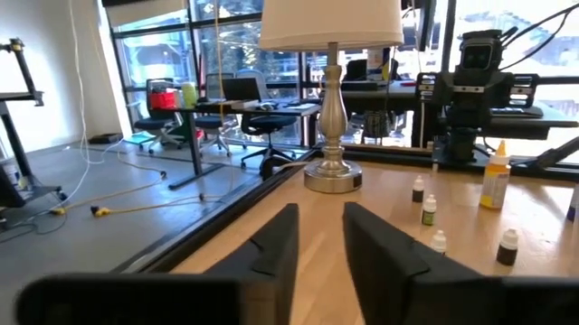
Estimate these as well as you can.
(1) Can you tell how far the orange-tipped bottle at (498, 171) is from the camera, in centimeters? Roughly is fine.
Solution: 48
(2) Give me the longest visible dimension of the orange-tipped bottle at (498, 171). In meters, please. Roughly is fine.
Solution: 0.12
